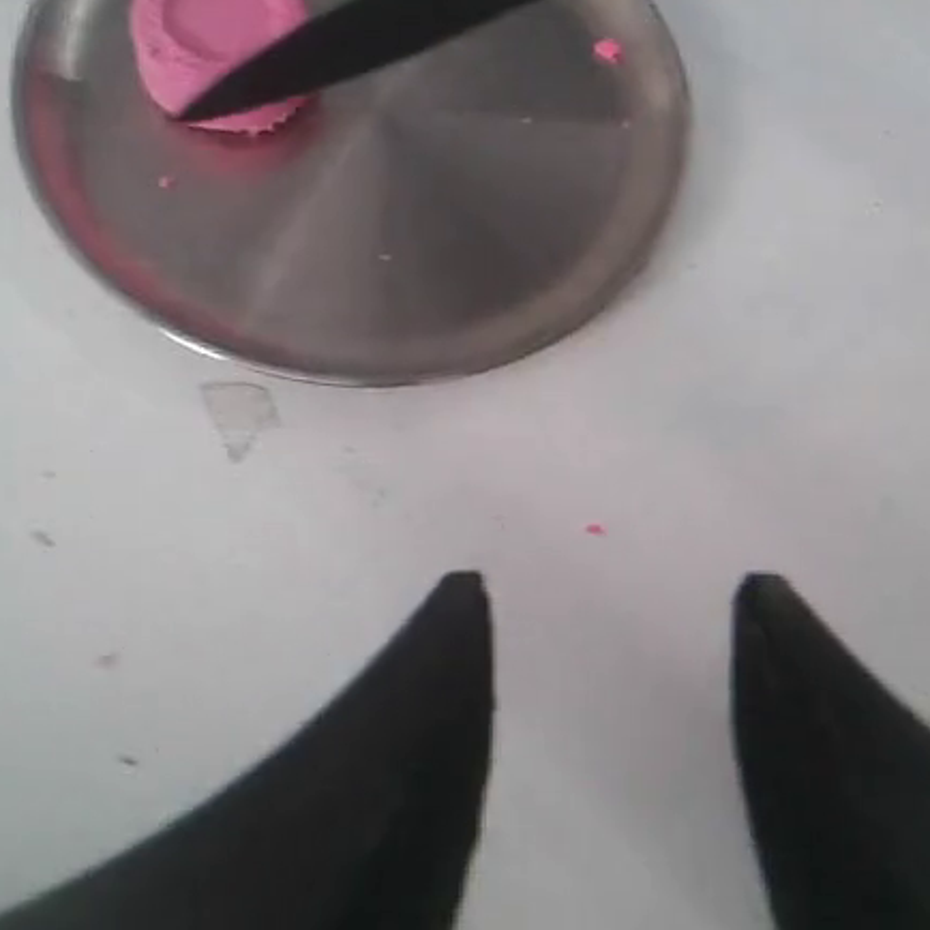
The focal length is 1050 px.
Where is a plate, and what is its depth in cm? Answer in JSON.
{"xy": [457, 226], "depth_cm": 41.8}
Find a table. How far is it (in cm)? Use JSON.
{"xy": [594, 530], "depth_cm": 37.7}
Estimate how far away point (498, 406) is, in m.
0.392
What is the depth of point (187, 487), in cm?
36.0
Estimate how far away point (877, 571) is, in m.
0.386
